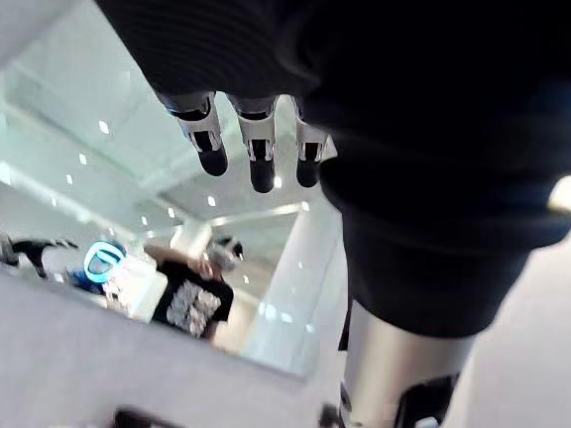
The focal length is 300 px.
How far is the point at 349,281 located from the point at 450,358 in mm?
27

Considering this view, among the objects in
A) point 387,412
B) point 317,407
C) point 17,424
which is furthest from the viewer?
point 317,407

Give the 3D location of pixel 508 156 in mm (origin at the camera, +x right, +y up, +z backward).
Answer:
(41, 11, -54)

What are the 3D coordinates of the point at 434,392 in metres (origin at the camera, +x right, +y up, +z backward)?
(0.035, -0.042, -0.068)

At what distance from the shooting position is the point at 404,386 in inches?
2.71

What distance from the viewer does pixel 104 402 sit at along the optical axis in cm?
44.5

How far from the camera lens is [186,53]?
0.190 feet

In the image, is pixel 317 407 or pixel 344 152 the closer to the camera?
pixel 344 152

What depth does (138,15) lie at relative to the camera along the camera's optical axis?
0.167 feet

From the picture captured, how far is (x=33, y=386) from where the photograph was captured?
390mm

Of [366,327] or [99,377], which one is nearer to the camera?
[366,327]

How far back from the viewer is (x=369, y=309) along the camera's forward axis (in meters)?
0.066

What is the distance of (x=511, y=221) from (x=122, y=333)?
0.550 m

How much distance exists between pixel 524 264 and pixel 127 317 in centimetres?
55.5

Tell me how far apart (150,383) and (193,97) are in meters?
0.551

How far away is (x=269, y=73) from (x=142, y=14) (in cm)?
2.2

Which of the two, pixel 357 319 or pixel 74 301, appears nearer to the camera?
pixel 357 319

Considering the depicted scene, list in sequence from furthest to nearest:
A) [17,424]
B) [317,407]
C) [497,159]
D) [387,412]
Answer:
[317,407]
[17,424]
[387,412]
[497,159]

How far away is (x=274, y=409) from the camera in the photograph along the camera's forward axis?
67.6cm

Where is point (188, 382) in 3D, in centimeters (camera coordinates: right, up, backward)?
(-17.5, -30.8, -54.4)

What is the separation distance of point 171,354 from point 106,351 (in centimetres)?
10.7

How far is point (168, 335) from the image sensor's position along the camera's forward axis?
0.528 meters

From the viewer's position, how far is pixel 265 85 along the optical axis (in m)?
0.063
